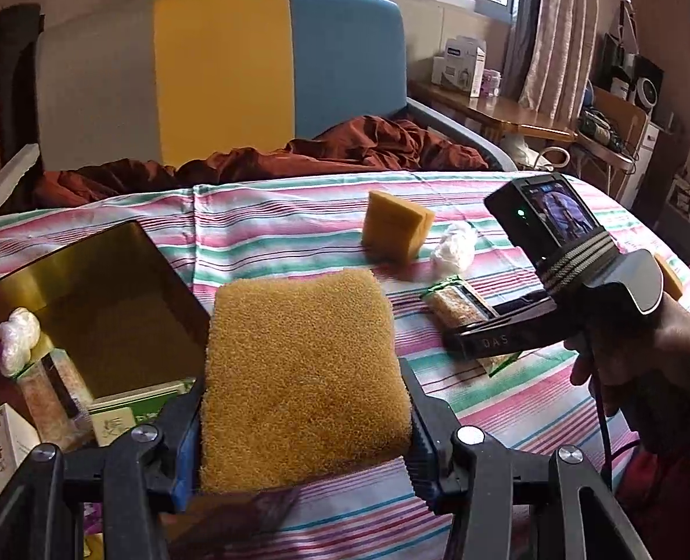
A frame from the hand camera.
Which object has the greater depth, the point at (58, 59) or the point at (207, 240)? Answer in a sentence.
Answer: The point at (58, 59) is further.
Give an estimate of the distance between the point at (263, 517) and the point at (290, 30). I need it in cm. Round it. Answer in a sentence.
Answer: They're about 105 cm apart.
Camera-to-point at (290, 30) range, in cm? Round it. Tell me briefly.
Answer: About 80 cm from the camera.
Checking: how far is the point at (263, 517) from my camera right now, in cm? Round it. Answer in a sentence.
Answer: I'd estimate 17 cm.
